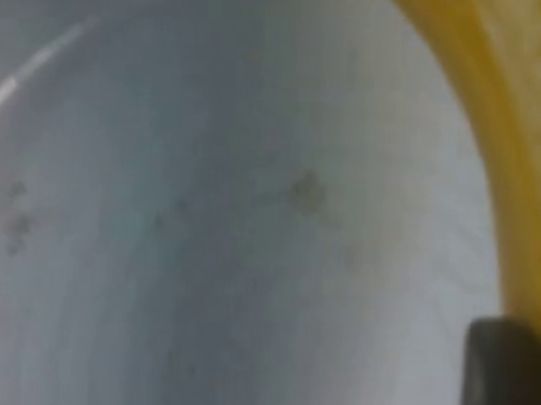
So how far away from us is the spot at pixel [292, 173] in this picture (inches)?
8.1
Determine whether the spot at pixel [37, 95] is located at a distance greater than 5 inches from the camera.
Yes.
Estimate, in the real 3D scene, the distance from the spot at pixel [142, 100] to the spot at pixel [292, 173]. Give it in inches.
1.3
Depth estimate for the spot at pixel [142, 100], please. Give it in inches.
7.8
